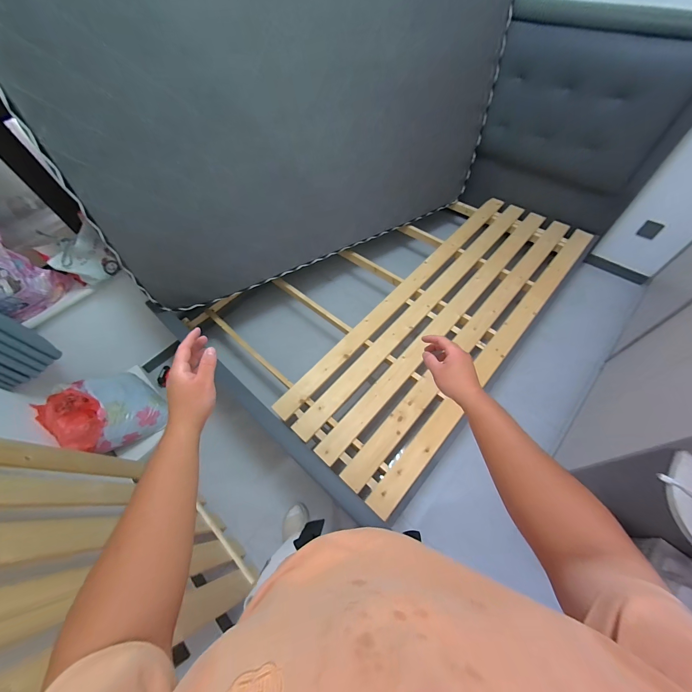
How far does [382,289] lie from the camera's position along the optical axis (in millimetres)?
1917

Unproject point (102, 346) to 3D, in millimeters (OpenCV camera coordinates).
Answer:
(-1138, 1, 1367)

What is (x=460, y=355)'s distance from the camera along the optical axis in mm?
477

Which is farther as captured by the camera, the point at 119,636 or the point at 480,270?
the point at 480,270

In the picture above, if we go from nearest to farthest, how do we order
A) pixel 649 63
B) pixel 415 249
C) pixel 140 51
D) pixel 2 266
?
pixel 140 51 → pixel 2 266 → pixel 649 63 → pixel 415 249

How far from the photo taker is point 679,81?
1.141m

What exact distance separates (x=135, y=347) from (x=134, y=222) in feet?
2.371

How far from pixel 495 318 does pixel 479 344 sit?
16.8 centimetres

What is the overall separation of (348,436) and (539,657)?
105.7 cm

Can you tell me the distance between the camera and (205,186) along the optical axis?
1.154 meters

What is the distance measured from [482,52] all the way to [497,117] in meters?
0.312

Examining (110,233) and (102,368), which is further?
(102,368)

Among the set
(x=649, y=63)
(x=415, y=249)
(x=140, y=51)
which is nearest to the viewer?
(x=140, y=51)

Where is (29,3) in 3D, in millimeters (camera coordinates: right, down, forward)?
(-729, -789, 674)

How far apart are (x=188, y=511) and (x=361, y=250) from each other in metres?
1.868

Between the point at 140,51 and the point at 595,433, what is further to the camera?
the point at 595,433

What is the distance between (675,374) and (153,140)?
2069 millimetres

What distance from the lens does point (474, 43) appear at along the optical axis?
1.343 meters

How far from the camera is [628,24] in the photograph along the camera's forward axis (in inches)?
44.26

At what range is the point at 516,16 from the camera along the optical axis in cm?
127.7

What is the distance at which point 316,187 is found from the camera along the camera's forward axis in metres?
1.421

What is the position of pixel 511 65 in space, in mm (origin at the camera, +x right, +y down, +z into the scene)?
(796, -1349, 1405)

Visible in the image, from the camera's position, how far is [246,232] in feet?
4.430
